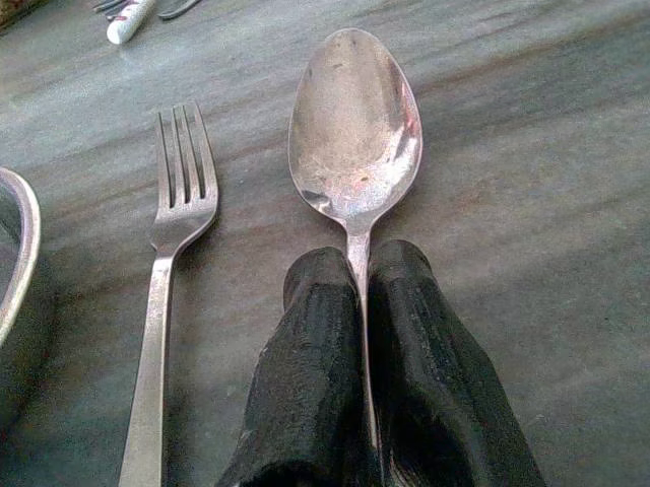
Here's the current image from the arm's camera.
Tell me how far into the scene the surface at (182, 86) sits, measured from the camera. 190 mm
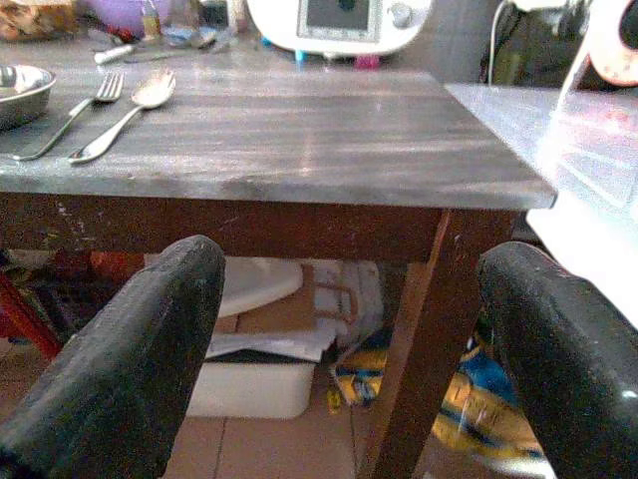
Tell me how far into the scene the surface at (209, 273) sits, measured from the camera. 91 mm
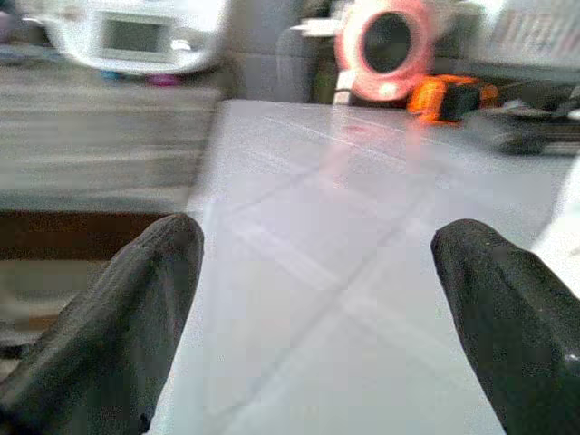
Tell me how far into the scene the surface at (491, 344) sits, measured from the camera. 74 mm
